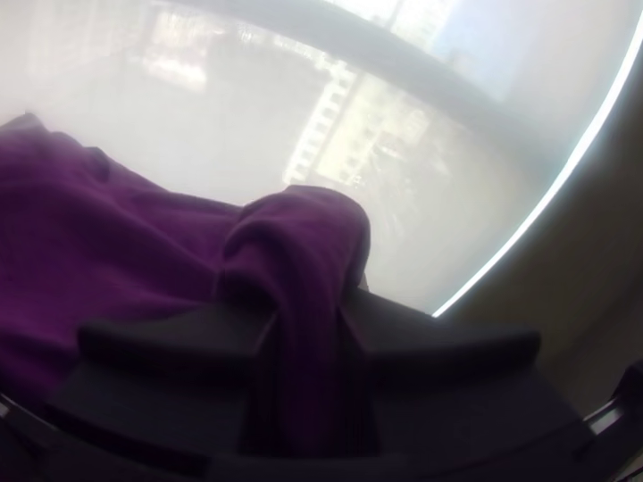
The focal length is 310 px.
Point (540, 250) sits 45 centimetres from the camera.
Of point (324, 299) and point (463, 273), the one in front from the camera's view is point (324, 299).
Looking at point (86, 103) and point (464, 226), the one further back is point (464, 226).
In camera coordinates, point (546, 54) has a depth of 25 centimetres.
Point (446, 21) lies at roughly 24 centimetres from the camera.
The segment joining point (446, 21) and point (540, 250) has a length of 42 centimetres.
